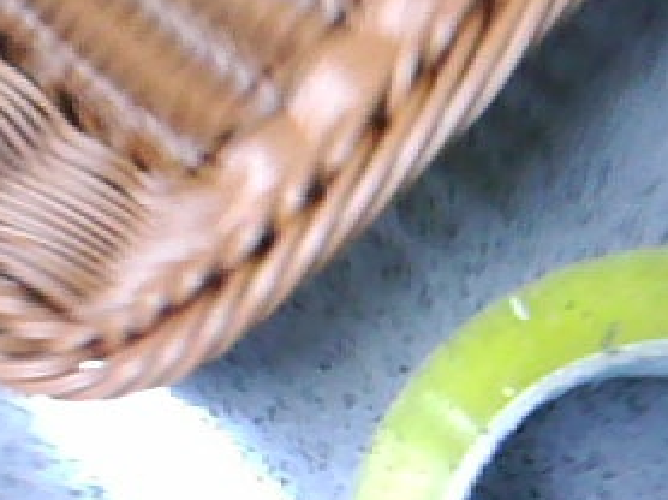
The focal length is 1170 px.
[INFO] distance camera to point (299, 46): 24.2 centimeters.
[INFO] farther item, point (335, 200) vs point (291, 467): Point (291, 467).
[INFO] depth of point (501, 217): 24.4 centimeters.
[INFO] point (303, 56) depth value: 24.1 centimeters.
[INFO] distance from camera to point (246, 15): 24.5 centimeters.
